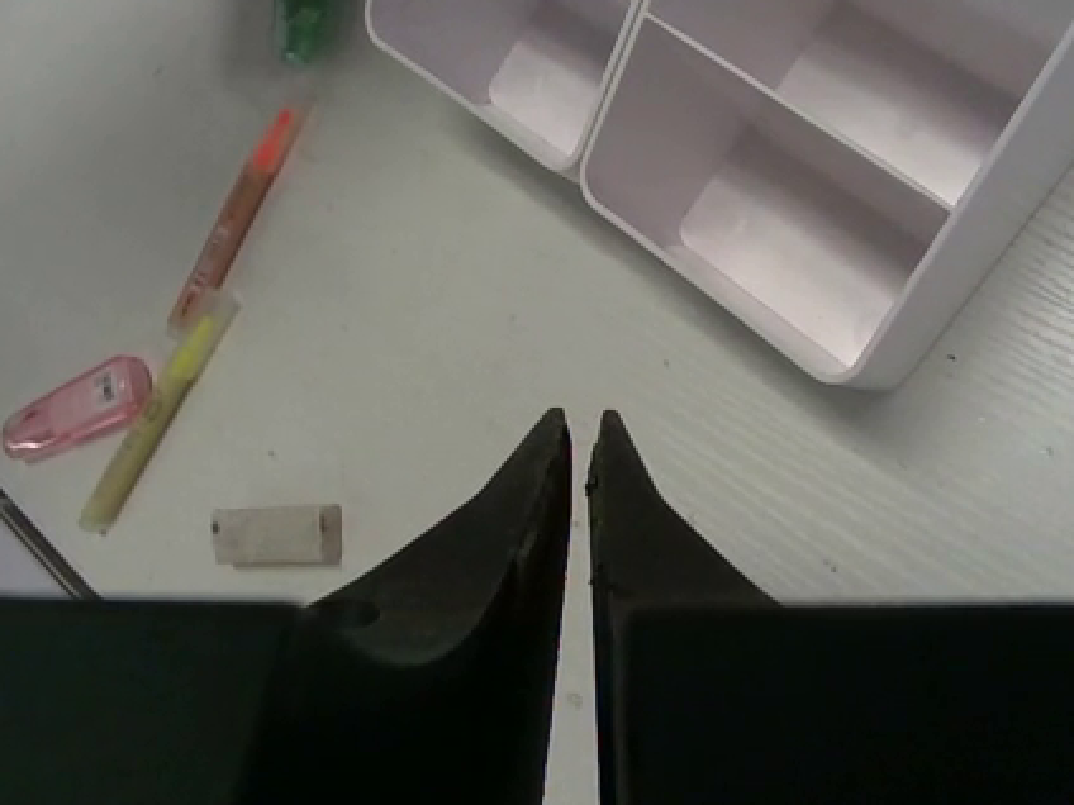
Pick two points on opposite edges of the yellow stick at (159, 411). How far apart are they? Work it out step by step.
Physical size ≈ 11.9 cm
Opposite edges: (91, 529), (226, 295)
Size in pixels = √((226 - 91)² + (529 - 295)²) = 270 px
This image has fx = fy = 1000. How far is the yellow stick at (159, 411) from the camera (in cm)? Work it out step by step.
Distance from the camera = focal length · physical size / size in pixels = 1000 · 11.9 / 270 = 44.1 cm
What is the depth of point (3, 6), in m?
0.501
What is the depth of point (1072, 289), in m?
0.284
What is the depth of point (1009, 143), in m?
0.203
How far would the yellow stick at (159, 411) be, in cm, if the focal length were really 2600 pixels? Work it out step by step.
Distance from the camera = focal length · physical size / size in pixels = 2600 · 11.9 / 270 = 114.6 cm
